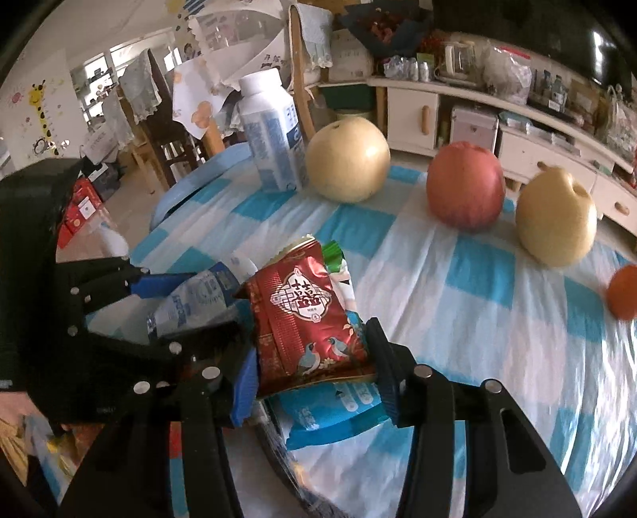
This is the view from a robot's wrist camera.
please estimate depth for pixel (x=151, y=132)
=> roughly 107.4 centimeters
Are the camera and pixel (x=502, y=330) separated by more than 5.1 centimeters? Answer yes or no.
=> yes
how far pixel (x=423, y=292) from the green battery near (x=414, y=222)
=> I can't see the green battery here.
Any red foil wrapper in view? Answer yes or no.
=> yes
